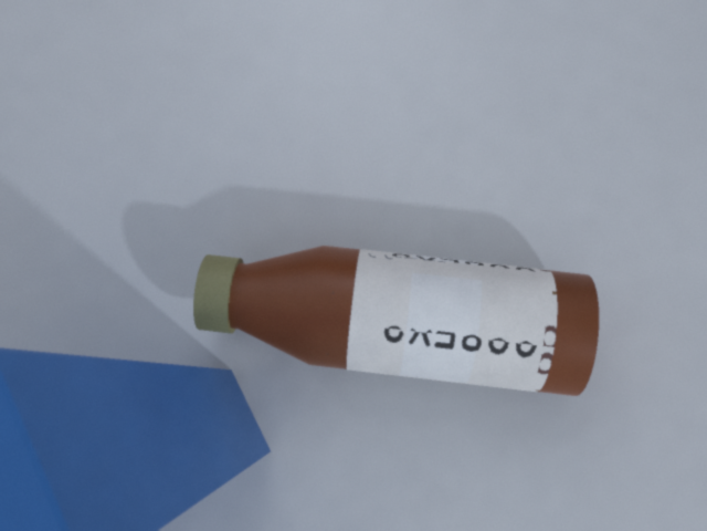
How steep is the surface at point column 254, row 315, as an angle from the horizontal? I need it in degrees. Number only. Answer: 36
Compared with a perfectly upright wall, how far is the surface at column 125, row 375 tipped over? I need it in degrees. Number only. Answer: 0
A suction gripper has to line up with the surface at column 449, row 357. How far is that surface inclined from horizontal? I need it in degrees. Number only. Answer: 41
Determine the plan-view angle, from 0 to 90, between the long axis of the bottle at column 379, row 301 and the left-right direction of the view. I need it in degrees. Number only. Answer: 7
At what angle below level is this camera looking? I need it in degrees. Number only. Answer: 81
